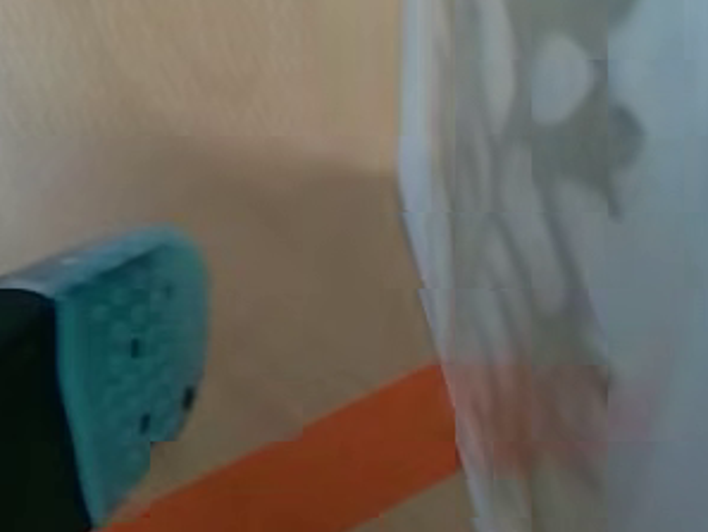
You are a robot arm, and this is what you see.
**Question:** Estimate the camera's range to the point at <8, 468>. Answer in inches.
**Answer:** The point at <8, 468> sits about 4.6 inches away.

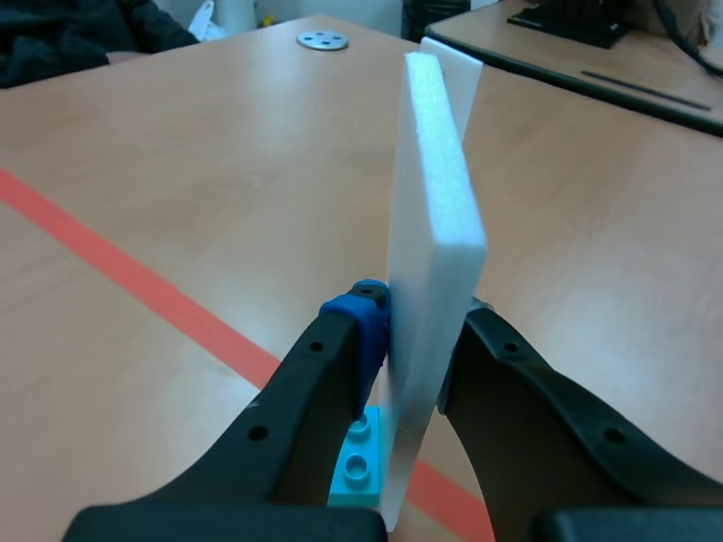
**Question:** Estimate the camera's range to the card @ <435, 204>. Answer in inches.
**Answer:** The card @ <435, 204> sits about 2.5 inches away.

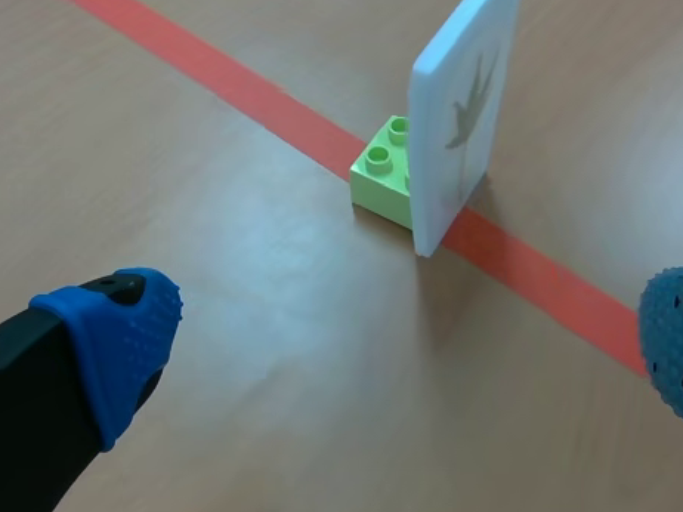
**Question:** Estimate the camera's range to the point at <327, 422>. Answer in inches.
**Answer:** The point at <327, 422> sits about 7.0 inches away.

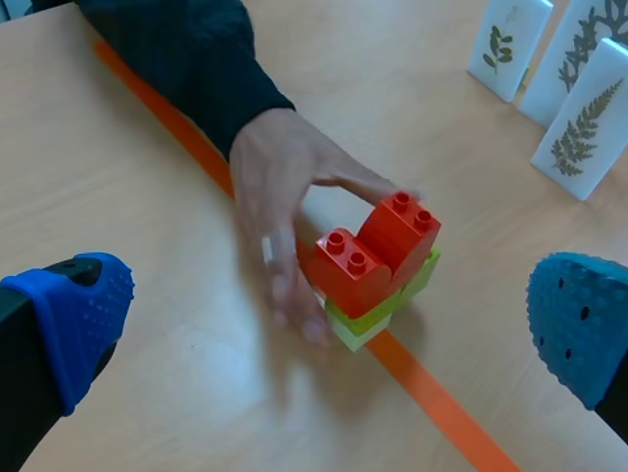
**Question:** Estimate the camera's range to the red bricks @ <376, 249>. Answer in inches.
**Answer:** The red bricks @ <376, 249> sits about 11.2 inches away.

